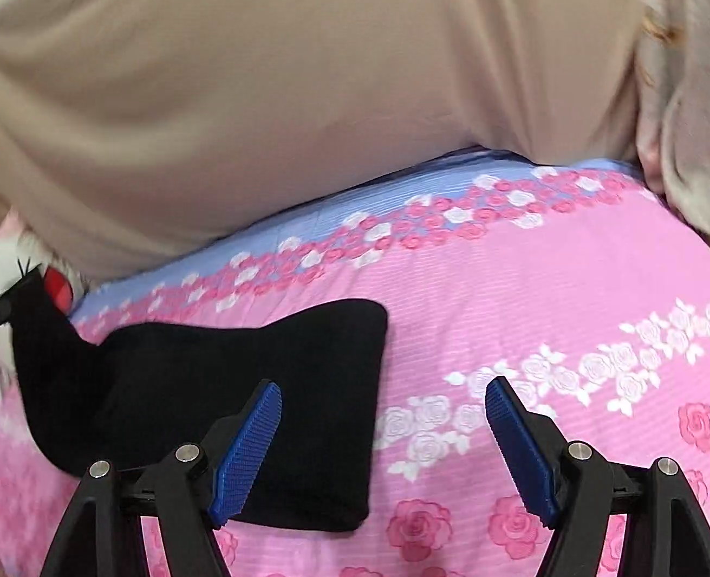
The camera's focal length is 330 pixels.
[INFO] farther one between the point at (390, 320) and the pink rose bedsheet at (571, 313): point at (390, 320)
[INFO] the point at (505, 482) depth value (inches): 6
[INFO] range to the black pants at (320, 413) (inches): 8
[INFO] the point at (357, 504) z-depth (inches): 6
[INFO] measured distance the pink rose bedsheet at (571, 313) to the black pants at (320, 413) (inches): 8
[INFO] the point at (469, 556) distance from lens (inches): 5
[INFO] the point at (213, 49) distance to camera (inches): 12
